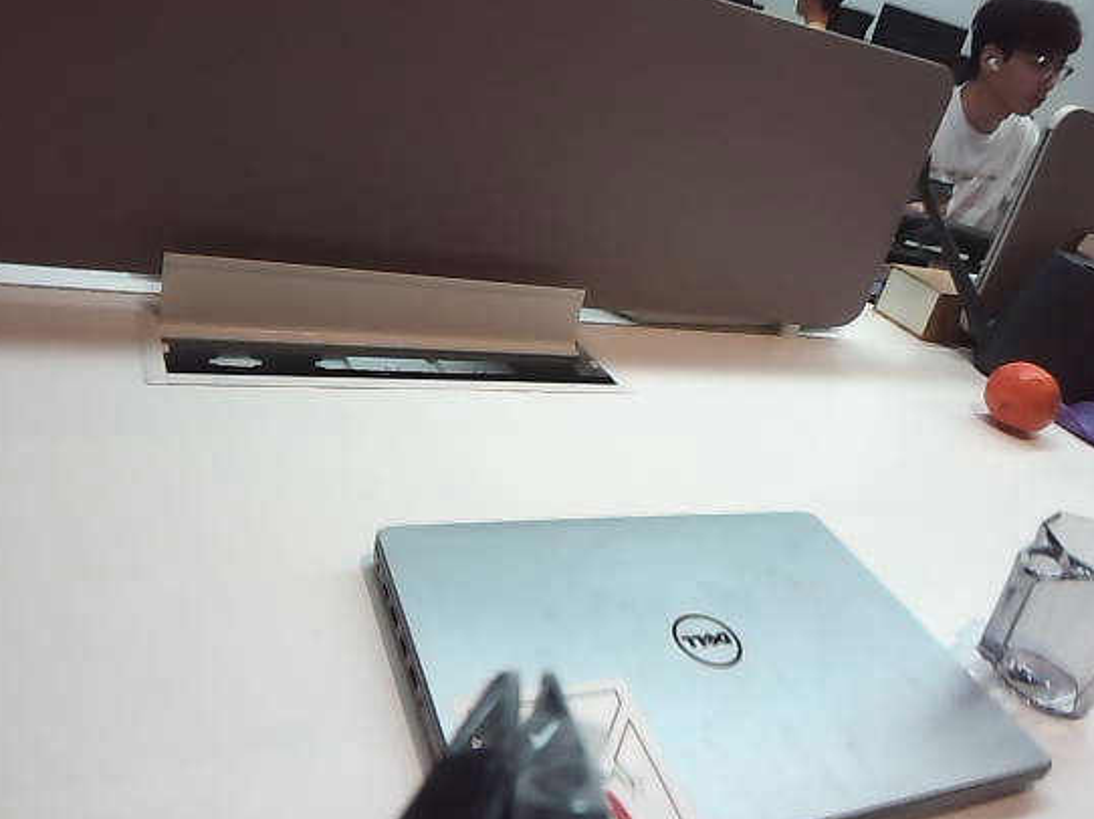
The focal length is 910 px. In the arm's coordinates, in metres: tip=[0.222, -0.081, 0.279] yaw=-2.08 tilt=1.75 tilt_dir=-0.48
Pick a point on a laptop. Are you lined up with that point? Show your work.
Laptop: pixel (794, 692)
Going straight down, the gripper lands: below the picture
Gap right in the picture ≈ 0.161 m
Gap up in the picture ≈ 0.327 m
Picture right, in the arm's axes = (cos(yaw), sin(yaw)) = (cos(-2.08), sin(-2.08)) = (-0.487, -0.873)
Picture up, in the arm's axes = (-sin(yaw), cos(yaw)) = (0.873, -0.487)
Move = gap right × picture right + gap up × picture up = 0.161 × (-0.487, -0.873) + 0.327 × (0.873, -0.487) = (0.207, -0.300) m
Target = tip + move = (0.222, -0.081) + (0.207, -0.300) = (0.429, -0.381) m
Length of the move = √(0.207² + (-0.300)²) = 0.364 m
Lined up (within 0.02 m)? 0.364 ≥ 0.02, so no
